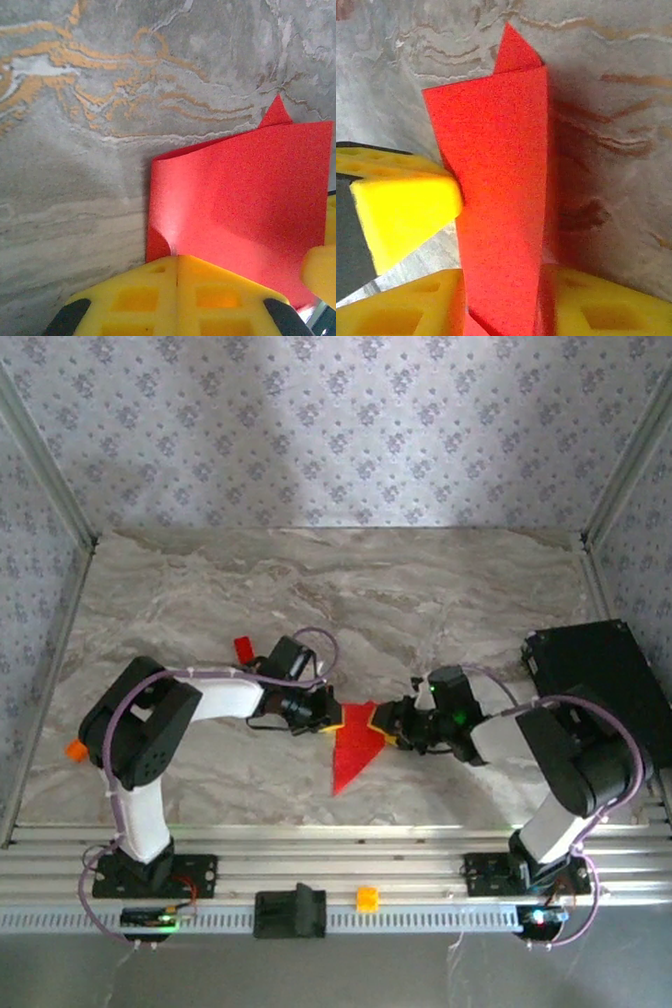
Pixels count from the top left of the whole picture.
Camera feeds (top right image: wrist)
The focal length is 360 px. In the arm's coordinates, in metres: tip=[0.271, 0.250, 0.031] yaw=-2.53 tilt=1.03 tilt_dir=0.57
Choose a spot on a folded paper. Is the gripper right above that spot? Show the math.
Folded paper: at (503, 203)
Going straight down, the gripper lands at: (545, 263)
Gap right in the picture ≈ -0.020 m
Gap up in the picture ≈ 0.009 m
Picture right, in the arm's axes = (cos(yaw), sin(yaw)) = (cos(-2.53), sin(-2.53)) = (-0.819, -0.574)
Picture up, in the arm's axes = (-sin(yaw), cos(yaw)) = (0.574, -0.819)
Move = gap right × picture right + gap up × picture up = -0.020 × (-0.819, -0.574) + 0.009 × (0.574, -0.819) = (0.022, 0.004) m
New position = tip + move = (0.271, 0.250) + (0.022, 0.004) = (0.293, 0.254) m
Distance to move = √(0.022² + 0.004²) = 0.022 m
Lined up (within 0.02 m)? 0.022 ≥ 0.02, so no
